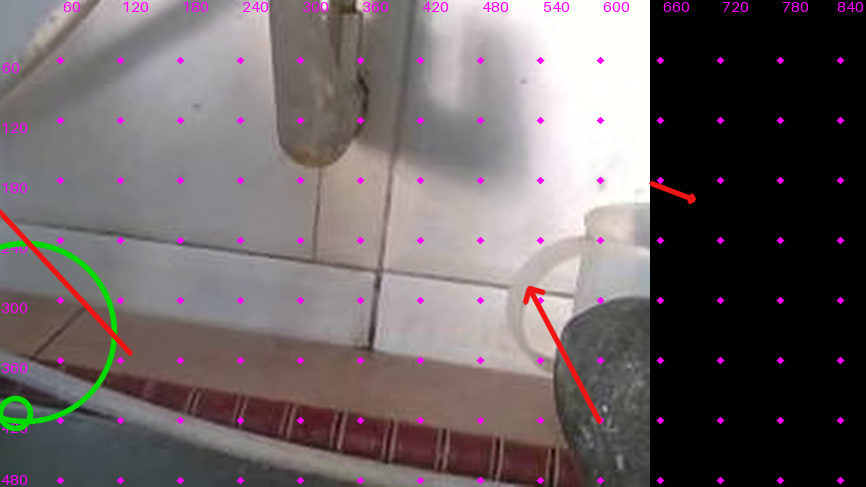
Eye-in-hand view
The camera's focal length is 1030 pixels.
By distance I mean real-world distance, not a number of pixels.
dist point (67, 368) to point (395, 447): 13.5 centimetres
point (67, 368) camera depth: 41.0 centimetres
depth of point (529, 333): 44.4 centimetres
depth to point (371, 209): 44.3 centimetres
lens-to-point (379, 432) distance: 39.2 centimetres
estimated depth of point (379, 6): 41.8 centimetres
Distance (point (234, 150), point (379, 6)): 8.4 centimetres
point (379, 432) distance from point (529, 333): 8.9 centimetres
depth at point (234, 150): 44.3 centimetres
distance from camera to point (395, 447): 38.6 centimetres
